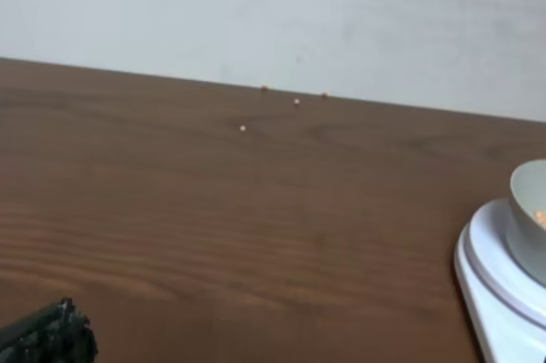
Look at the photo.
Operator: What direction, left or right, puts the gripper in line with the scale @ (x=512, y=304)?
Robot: right
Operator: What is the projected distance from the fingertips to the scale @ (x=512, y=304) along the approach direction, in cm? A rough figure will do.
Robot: 17
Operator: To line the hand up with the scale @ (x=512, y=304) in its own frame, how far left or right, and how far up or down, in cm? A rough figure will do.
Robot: right by 12, then down by 14
